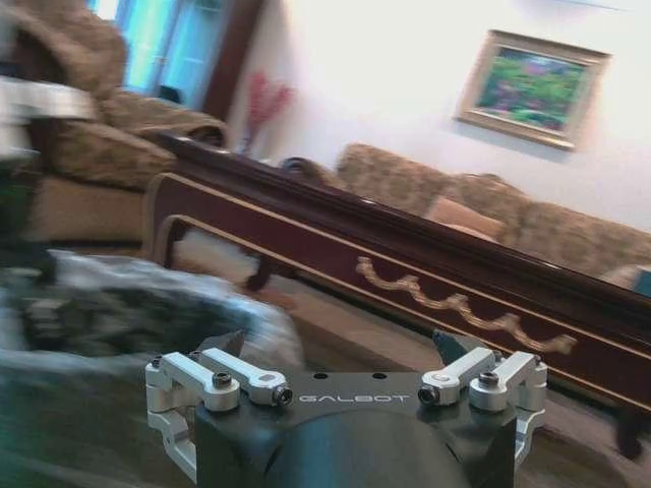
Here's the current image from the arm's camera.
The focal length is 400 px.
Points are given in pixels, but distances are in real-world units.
1. Next, the distance between the point at [626, 248] and the point at [597, 161]. Use a full sentence.
The point at [626, 248] and the point at [597, 161] are 0.67 meters apart.
2. Camera-to-point at [380, 127] range? Use a full sentence.
Measured from the camera, the point at [380, 127] is 3.05 meters away.
3. What depth would a depth sensor at the camera report for the point at [626, 248]? Use a full sentence.
The point at [626, 248] has a depth from the camera of 2.30 meters.
4. If I'm looking through this camera, how far away is the point at [81, 180]? Use a full sentence.
The depth of the point at [81, 180] is 1.34 meters.
5. Find the depth of the point at [597, 161]. Use a full sentence.
The camera sees the point at [597, 161] at a depth of 2.63 meters.
